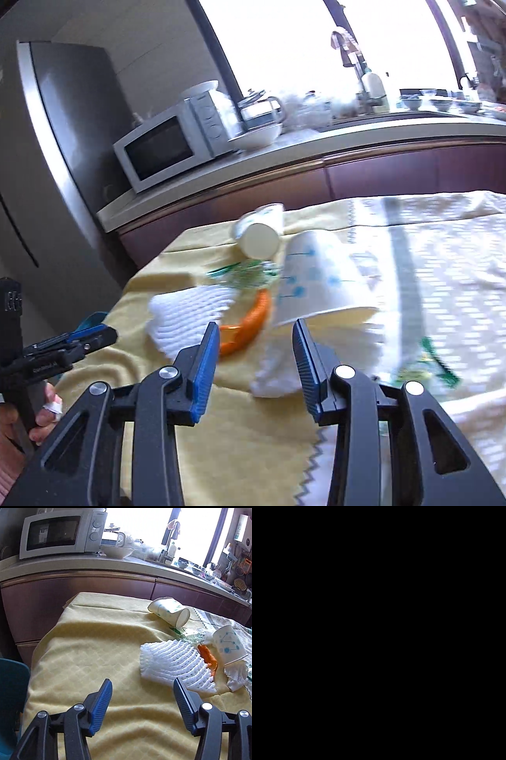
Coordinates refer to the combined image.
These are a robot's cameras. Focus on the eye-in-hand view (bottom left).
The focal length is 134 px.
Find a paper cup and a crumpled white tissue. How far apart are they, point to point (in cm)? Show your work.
Paper cup: pixel (170, 611), depth: about 28.0 cm
Crumpled white tissue: pixel (235, 676), depth: about 20.0 cm
Difference across the image: about 17.3 cm
Depth difference = 28.0 - 20.0 = 8.0 cm
Distance = sqrt(difference across the image^2 + depth difference^2) = sqrt(17.3^2 + 8.0^2) = 19.1 cm
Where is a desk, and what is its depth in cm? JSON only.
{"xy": [89, 645], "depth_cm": 19.2}
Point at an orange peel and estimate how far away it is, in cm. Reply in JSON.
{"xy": [207, 656], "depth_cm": 23.5}
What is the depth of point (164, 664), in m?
0.174
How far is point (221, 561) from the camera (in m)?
1.223
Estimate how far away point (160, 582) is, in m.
0.595
